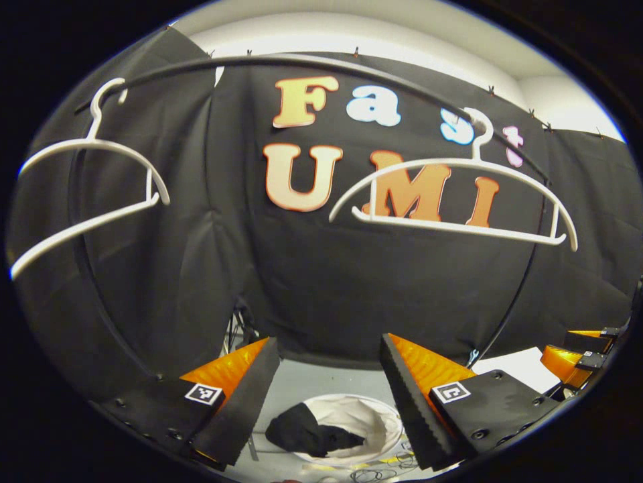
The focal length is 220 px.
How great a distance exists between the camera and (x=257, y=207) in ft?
2.96

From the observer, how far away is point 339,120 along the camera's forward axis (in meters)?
0.74

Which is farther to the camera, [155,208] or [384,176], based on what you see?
[384,176]

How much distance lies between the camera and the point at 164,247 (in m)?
0.63

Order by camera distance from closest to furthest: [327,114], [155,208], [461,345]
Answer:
[155,208] → [327,114] → [461,345]

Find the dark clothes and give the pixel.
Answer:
[312,433]

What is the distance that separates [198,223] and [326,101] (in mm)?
781

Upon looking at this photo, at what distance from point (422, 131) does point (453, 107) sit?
243 mm

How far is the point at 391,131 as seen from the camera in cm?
73.2

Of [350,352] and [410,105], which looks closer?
[410,105]

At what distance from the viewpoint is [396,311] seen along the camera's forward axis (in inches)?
38.19

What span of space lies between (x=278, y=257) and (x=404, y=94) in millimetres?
1020

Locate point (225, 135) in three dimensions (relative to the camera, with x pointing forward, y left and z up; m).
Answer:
(0.779, 0.431, 0.532)

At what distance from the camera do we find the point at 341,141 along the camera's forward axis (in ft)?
2.52

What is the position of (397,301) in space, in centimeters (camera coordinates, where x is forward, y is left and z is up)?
(95.2, -36.6, -32.9)

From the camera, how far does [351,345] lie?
42.56 inches

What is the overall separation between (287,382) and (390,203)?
116.5 centimetres

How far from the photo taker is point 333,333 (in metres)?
1.06

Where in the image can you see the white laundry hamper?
(378, 419)
